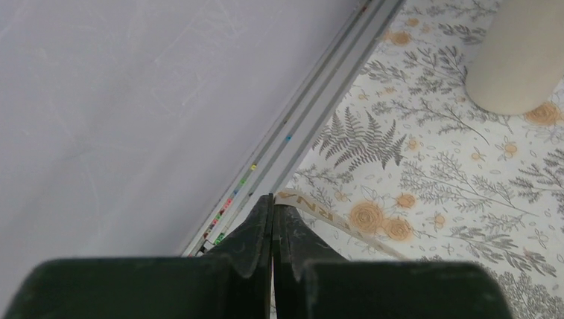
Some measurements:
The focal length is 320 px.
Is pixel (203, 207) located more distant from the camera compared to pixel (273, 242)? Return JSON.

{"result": true}

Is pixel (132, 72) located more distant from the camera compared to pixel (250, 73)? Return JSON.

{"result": false}

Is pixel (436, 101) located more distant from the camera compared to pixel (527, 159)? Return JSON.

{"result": true}

